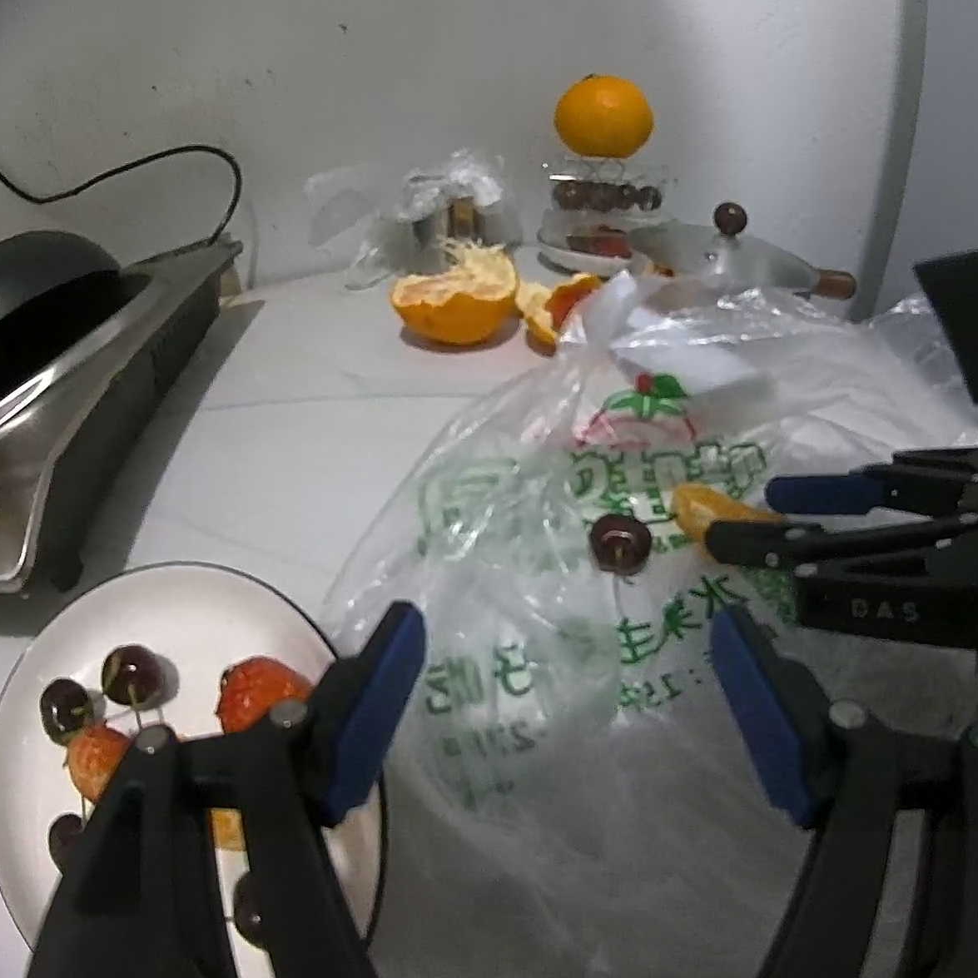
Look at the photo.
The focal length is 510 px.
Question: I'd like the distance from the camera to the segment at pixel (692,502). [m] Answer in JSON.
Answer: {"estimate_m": 0.229}

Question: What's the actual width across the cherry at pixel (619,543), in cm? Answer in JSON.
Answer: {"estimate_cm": 2.7}

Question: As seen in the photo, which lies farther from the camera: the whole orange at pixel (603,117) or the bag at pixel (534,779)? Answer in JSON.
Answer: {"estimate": "whole orange"}

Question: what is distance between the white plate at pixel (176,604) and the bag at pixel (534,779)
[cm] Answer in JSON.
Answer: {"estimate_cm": 15.1}

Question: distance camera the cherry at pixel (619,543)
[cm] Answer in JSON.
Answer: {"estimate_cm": 20.6}

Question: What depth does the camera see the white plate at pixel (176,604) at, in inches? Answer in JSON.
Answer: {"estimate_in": 6.1}

